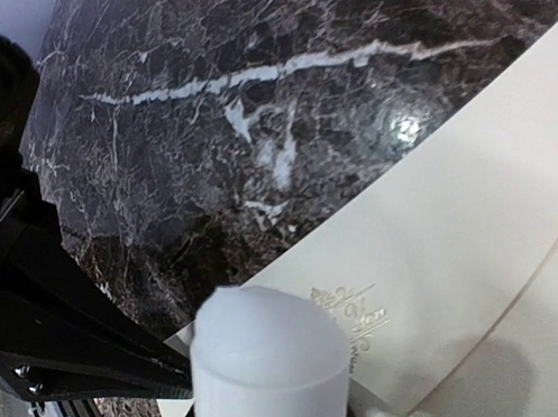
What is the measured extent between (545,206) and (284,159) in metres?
0.075

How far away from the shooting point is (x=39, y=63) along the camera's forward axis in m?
0.409

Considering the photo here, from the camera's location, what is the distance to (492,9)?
7.5 centimetres

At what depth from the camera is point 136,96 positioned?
190mm

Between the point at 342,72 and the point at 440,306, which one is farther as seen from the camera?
the point at 342,72

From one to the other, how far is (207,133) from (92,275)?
132mm

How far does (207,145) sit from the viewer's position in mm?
144

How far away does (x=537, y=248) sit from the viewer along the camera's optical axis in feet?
0.225

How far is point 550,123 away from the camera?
0.067 meters

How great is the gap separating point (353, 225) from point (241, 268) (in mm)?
45

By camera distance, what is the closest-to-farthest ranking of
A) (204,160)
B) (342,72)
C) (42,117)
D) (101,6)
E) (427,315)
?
(427,315) < (342,72) < (204,160) < (101,6) < (42,117)

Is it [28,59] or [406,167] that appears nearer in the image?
[28,59]

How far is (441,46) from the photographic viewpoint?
0.278ft

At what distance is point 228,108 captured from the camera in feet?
0.450

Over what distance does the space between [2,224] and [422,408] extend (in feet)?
0.482

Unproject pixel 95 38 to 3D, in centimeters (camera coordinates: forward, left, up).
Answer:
(25.3, 14.0, 13.0)

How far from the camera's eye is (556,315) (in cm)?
6.4

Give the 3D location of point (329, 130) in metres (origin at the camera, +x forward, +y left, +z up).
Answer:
(0.107, -0.014, 0.022)

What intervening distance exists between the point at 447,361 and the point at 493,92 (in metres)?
0.063

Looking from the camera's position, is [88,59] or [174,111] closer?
[174,111]

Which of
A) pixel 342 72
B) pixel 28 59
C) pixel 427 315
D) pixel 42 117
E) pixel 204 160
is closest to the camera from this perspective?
pixel 28 59

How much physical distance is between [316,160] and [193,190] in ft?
0.192

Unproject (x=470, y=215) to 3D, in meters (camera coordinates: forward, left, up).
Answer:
(0.079, -0.043, -0.002)
